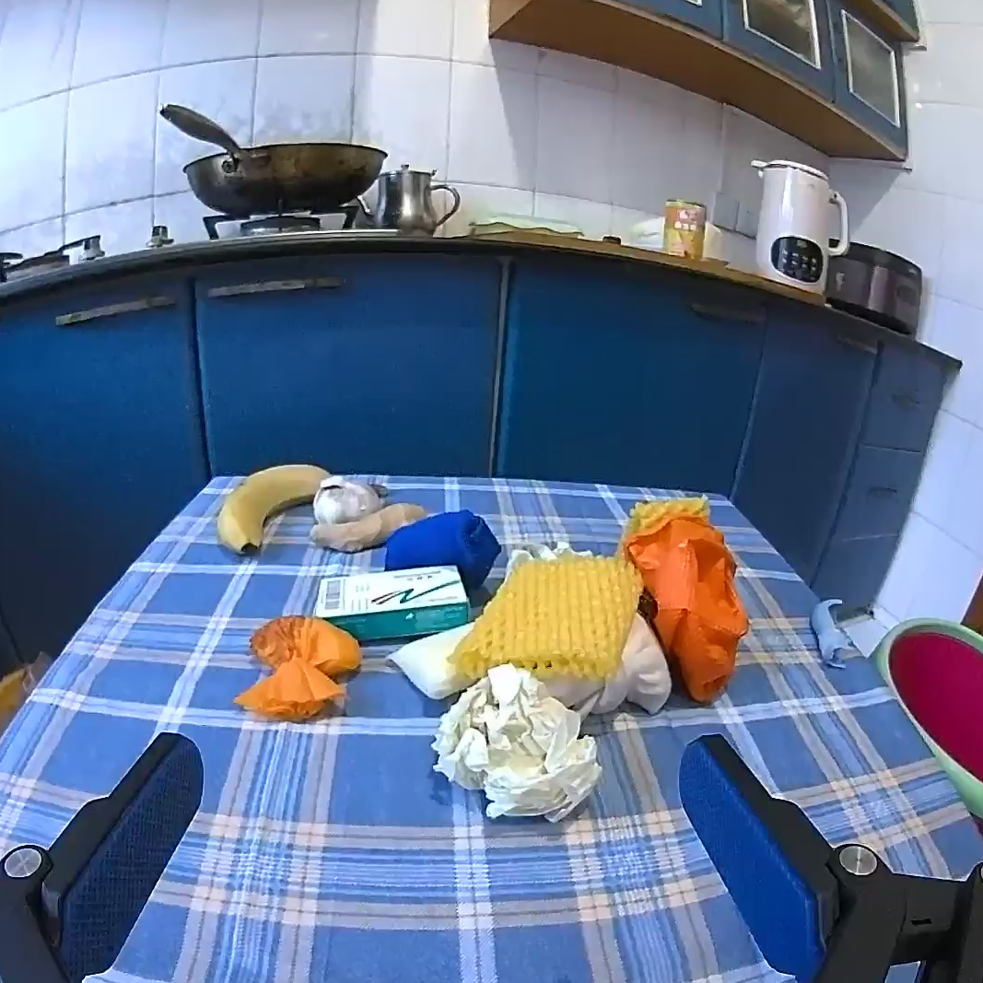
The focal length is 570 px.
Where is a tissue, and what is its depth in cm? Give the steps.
Position in the image: (507, 740)
Edge pixels: (484, 791), (561, 703)
Size in pixels = √((561 - 484)² + (791 - 703)²) = 117 px
Actual size ≈ 5.0 cm
Distance from the camera = focal length × actual size / size in pixels = 570 × 5.0 / 117 = 24.4 cm
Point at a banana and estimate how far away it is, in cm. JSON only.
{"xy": [282, 486], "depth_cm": 48.0}
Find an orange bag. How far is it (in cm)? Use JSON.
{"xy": [686, 565], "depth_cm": 28.3}
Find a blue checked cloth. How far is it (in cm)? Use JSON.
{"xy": [348, 956], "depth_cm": 17.3}
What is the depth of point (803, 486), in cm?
98.1
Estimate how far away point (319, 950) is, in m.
0.174
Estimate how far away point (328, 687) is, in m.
0.282
